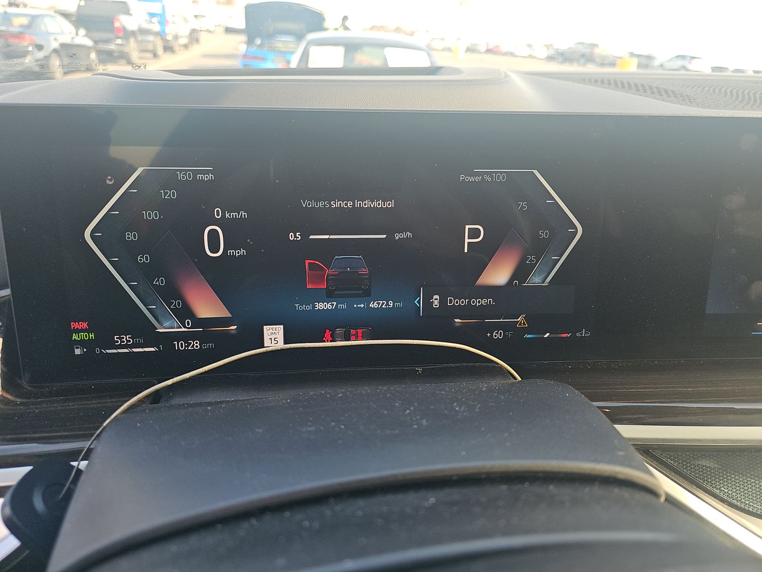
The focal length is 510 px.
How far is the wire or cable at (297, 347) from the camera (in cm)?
18.0
